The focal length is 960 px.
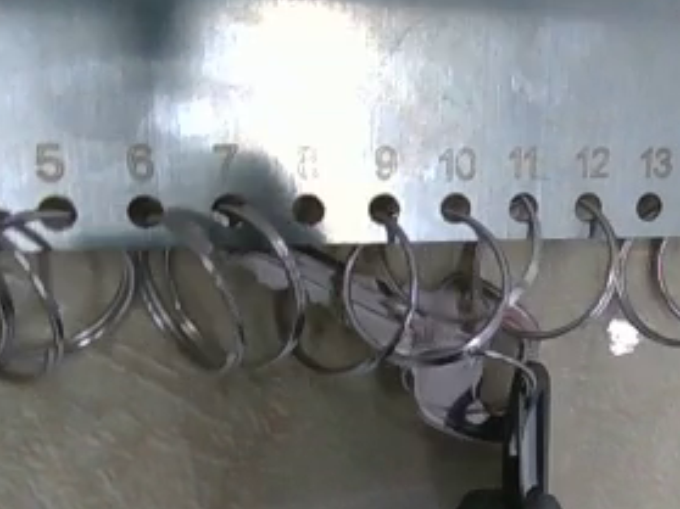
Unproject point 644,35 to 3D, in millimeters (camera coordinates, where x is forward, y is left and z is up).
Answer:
(136, -43, 31)

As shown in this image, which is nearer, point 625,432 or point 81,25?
point 81,25

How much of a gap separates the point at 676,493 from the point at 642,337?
3.3 centimetres

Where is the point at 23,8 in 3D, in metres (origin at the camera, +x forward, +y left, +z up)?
(0.123, 0.035, 0.028)

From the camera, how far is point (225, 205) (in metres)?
0.129

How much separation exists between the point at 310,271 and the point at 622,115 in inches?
1.95

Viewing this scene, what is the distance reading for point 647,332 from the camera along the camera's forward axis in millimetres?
153

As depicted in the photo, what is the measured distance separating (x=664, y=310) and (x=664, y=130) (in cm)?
3.2

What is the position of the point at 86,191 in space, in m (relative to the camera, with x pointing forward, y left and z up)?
(0.128, 0.030, 0.007)

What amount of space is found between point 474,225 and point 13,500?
0.076 metres

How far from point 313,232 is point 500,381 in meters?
0.038

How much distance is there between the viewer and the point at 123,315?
0.453 feet

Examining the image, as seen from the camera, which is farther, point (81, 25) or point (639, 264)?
point (639, 264)

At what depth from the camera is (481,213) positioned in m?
0.136

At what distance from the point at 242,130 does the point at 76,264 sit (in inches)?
1.13

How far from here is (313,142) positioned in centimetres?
13.1

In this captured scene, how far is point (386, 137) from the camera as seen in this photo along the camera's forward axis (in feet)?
0.435

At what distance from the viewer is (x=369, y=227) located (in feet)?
0.441

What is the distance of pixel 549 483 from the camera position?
15.9cm

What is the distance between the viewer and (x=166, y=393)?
0.142m

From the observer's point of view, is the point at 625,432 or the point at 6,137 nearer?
the point at 6,137
